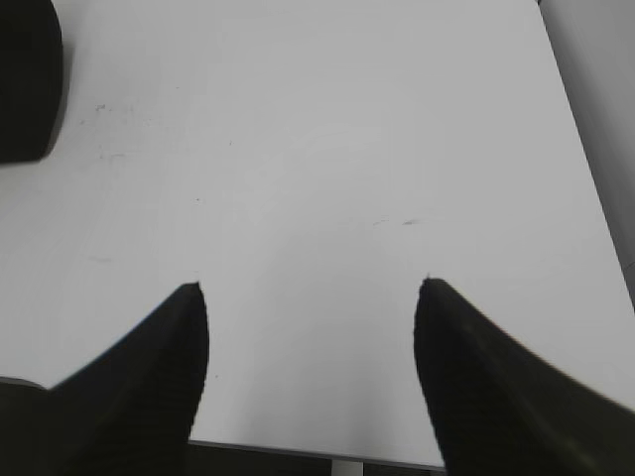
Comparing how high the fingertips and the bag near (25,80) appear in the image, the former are lower.
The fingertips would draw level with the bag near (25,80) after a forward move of 11 inches.
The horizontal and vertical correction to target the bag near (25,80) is 8 inches left and 1 inch up.
